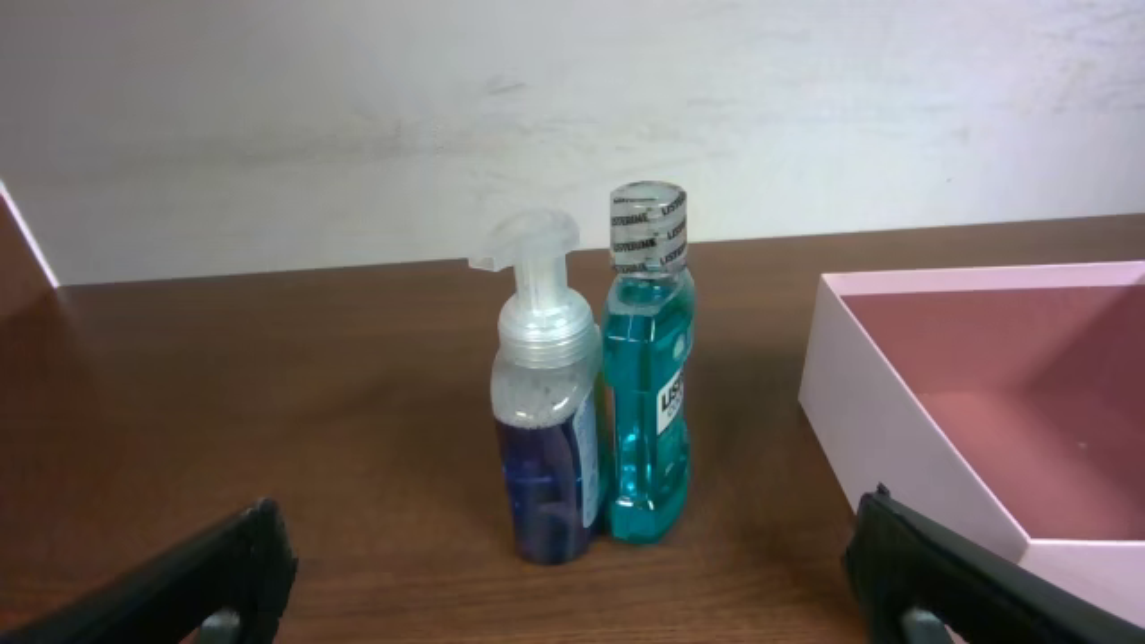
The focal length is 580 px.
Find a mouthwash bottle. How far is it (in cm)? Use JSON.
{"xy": [650, 310], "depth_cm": 24.3}
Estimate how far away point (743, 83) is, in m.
0.55
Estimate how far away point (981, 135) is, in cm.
57.9
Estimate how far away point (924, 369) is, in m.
0.37
